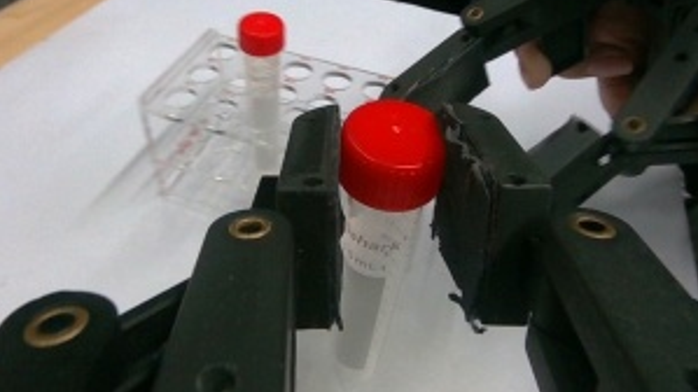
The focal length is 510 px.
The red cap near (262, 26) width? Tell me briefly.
About 1.9 cm.
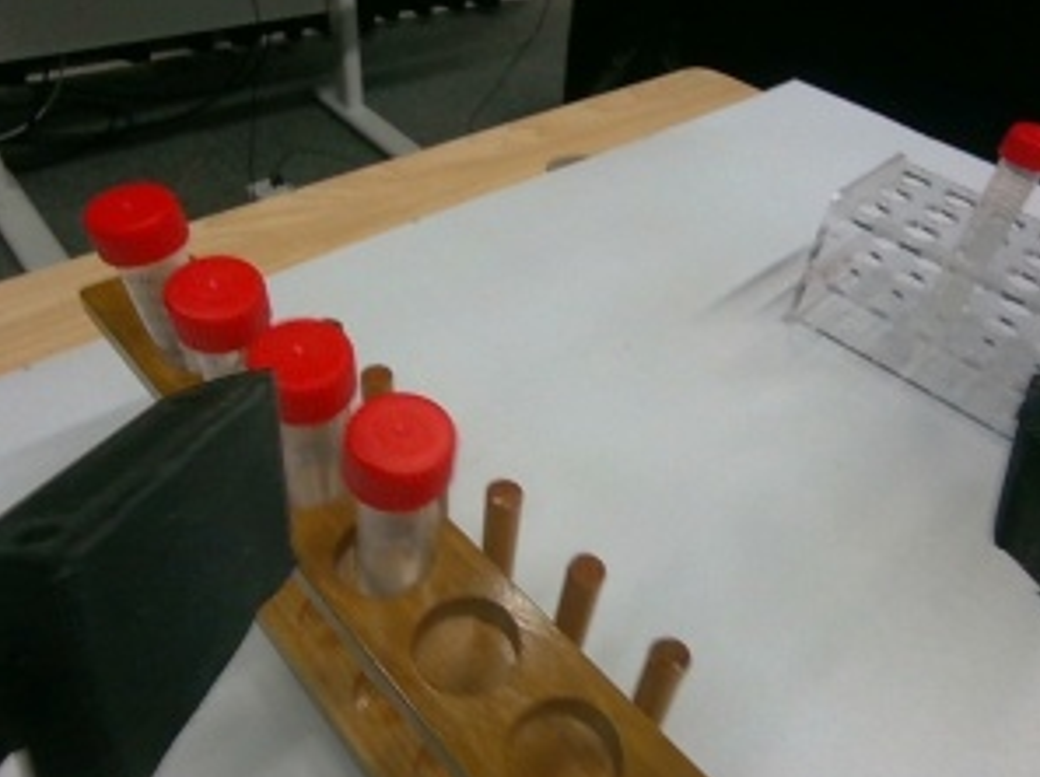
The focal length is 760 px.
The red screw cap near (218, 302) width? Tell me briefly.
About 2.0 cm.
